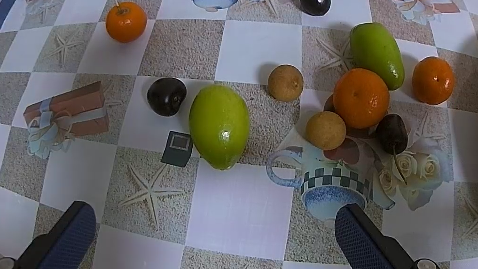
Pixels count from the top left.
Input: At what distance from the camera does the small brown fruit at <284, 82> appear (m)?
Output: 0.190 m
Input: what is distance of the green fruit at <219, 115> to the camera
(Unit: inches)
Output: 6.8 in
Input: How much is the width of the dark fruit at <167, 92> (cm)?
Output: 2.6 cm
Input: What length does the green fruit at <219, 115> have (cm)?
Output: 5.3 cm
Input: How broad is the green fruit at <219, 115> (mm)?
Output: 37 mm
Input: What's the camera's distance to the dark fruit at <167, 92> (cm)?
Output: 20.0 cm
